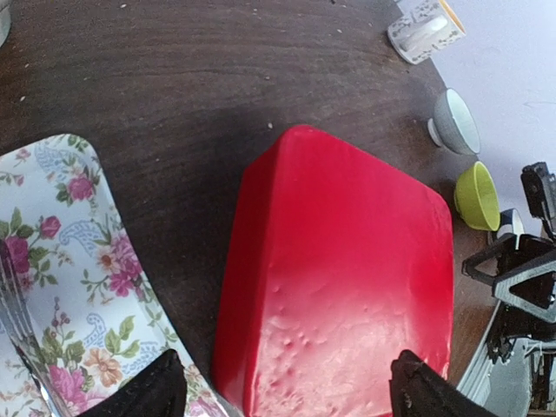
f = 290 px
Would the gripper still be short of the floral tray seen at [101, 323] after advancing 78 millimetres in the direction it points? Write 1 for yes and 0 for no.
0
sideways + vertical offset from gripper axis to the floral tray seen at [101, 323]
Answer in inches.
It's 4.3 inches left and 1.1 inches down in the gripper's frame.
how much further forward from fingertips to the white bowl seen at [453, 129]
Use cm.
31.5 centimetres from the fingertips.
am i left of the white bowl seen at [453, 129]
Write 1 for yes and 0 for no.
1
